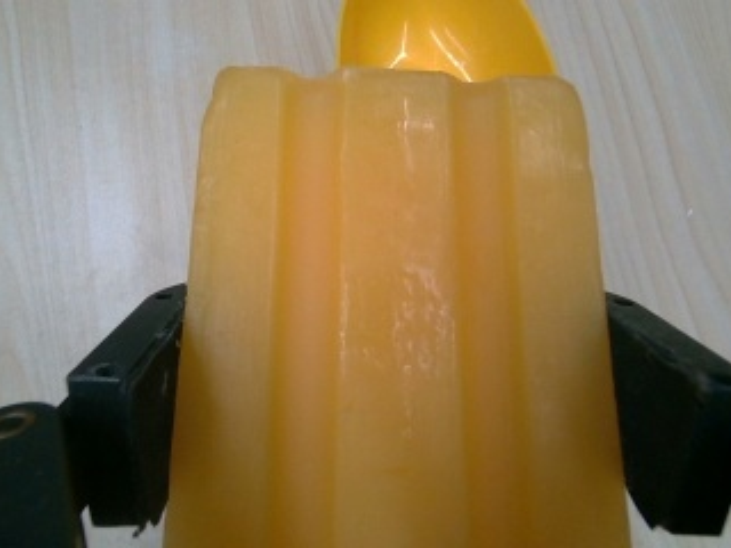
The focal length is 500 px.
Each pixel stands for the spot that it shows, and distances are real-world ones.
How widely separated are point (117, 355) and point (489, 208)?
6.0cm

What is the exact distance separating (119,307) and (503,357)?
17.1 cm

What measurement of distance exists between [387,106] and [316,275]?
3.0 centimetres

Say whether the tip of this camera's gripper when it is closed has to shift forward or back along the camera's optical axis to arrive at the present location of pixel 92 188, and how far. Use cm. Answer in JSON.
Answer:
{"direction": "forward", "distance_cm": 9.4}

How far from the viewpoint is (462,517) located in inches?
2.81

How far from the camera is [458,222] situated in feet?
0.264

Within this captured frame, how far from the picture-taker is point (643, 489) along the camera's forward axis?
0.243ft

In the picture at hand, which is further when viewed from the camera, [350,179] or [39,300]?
[39,300]

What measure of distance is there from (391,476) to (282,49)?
0.701ft

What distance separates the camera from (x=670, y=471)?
0.226 feet

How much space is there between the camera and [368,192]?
79 millimetres

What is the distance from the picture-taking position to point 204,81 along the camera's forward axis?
223mm

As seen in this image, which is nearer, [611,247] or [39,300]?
[39,300]

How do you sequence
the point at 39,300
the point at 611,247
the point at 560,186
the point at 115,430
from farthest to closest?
the point at 611,247, the point at 39,300, the point at 560,186, the point at 115,430

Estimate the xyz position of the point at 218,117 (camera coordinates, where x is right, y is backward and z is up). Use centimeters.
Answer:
(-2.5, -8.1, 2.6)

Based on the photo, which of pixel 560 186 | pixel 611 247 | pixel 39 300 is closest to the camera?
pixel 560 186

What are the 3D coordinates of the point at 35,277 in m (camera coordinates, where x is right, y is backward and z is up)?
(-0.136, -0.196, -0.001)

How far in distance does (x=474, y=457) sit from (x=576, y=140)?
55 millimetres

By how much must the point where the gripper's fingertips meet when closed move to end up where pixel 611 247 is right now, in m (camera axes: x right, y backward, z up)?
(0.108, -0.116, 0.018)

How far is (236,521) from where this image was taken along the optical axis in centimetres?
7.0

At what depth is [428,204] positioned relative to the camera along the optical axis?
7.9 cm

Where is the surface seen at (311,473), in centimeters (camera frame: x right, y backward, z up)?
(-0.8, -7.1, -2.9)

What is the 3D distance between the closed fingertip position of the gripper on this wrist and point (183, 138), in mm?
149

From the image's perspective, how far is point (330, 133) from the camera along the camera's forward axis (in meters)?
0.081

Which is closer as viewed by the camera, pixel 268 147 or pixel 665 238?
pixel 268 147

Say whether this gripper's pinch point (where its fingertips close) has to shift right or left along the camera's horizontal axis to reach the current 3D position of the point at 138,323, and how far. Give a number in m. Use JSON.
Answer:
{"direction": "left", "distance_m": 0.037}
